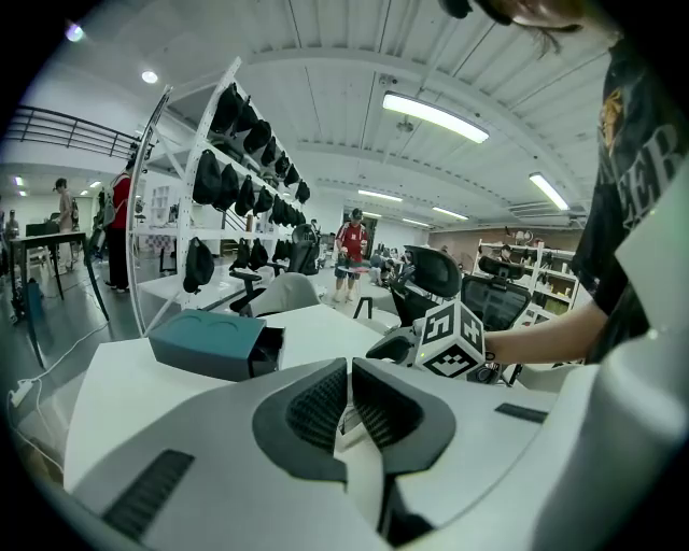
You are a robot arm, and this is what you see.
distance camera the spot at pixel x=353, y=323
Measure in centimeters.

62.2 cm

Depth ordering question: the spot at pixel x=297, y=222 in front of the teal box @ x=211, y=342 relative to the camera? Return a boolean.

false

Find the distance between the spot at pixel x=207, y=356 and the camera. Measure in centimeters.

23.3 cm

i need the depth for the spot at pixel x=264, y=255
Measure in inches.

49.9 in

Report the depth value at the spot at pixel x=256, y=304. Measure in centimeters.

93.9 cm

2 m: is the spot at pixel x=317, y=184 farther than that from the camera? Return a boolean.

true

